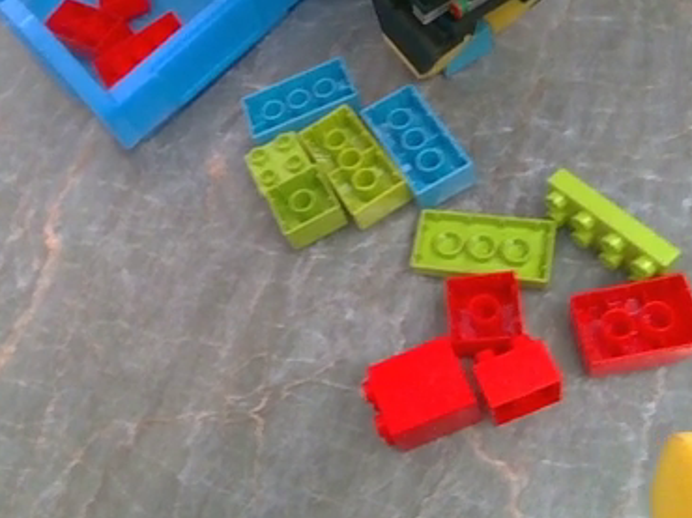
Q1. Which way would a fan aimed from the red lego at (x=644, y=322) at the blue brick at (x=436, y=163) push the air, left or right as seen by the camera?
A1. left

Q2. Suppose you tipped the photo onto its side so its top edge faced right. Which of the red lego at (x=644, y=322) or the green brick at (x=597, y=223) would sit nearer the right edge?
A2. the green brick

Q3. Which side of the gripper, from the camera's view, would a correct description put the blue brick at (x=436, y=163) on, right or left?
A3. right

Q4. If the photo were rotated 90 degrees clockwise, which would be further right: the blue brick at (x=436, y=163) or the red lego at (x=644, y=322)?
A4. the blue brick

